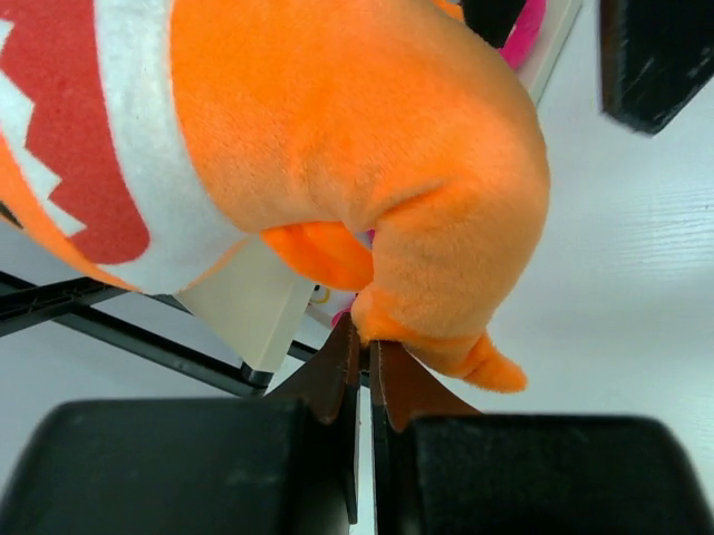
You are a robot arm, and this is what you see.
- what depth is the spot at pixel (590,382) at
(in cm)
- 39.0 cm
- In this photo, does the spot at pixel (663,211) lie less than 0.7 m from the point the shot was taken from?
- yes
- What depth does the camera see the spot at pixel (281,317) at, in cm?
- 31.3 cm
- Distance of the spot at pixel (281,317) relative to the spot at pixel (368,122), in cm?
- 24.6 cm
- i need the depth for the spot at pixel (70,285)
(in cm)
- 32.5 cm
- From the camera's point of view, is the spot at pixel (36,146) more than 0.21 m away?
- no
